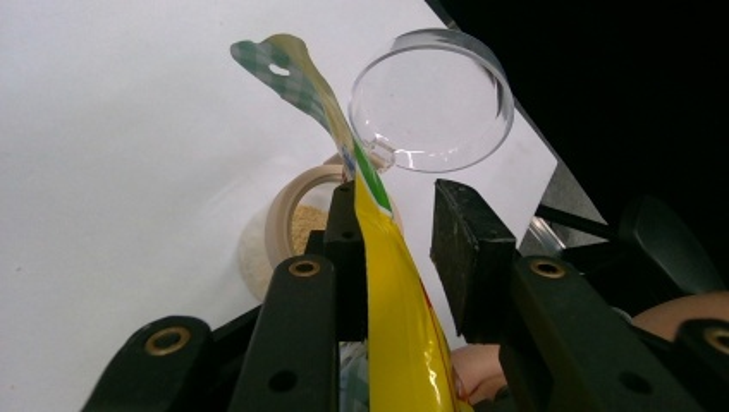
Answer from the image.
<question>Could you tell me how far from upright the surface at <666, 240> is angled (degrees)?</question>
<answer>85</answer>
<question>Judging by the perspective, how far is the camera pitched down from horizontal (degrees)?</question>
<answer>58</answer>
